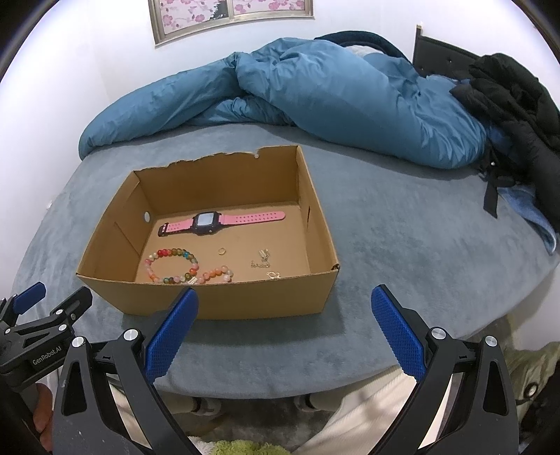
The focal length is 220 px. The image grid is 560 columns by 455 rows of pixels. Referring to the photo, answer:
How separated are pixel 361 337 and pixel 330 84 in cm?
47.8

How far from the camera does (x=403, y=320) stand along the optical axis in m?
0.08

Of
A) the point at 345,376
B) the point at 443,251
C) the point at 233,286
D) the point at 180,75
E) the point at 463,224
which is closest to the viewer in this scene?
the point at 233,286

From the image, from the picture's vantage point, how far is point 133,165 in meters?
0.55

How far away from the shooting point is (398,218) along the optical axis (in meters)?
0.36

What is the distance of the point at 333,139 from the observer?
0.51 metres

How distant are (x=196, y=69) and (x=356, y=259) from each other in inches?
30.52

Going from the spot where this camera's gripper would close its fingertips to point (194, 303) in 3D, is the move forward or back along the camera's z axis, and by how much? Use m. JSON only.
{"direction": "back", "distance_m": 0.027}

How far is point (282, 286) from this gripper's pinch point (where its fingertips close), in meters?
0.06

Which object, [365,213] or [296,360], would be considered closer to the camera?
[296,360]

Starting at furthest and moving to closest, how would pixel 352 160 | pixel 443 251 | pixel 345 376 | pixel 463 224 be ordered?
pixel 352 160, pixel 463 224, pixel 443 251, pixel 345 376

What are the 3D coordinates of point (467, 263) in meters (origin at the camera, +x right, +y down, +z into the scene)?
(0.329, 0.061, 0.285)

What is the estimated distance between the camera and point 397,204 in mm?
384

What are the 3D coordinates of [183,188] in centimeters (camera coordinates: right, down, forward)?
(-18.1, -7.4, 34.8)

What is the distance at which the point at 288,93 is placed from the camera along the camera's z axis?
1.449 ft

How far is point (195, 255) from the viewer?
321mm

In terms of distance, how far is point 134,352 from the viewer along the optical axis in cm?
5.6

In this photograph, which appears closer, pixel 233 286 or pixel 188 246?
pixel 233 286

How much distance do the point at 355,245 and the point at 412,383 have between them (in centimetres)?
22.9

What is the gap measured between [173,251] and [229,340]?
6.77 inches

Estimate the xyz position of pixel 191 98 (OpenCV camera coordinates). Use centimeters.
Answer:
(-31.9, -44.2, 57.6)

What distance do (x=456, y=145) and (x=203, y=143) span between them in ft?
2.38

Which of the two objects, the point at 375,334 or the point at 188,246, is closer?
the point at 375,334

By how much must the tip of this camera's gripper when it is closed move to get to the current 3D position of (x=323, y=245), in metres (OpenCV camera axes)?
(0.036, -0.021, 0.082)

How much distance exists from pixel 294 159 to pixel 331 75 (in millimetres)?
251

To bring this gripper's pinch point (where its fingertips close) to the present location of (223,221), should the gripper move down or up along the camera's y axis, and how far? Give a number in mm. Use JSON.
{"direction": "up", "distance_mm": 50}

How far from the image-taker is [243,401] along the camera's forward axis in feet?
1.85
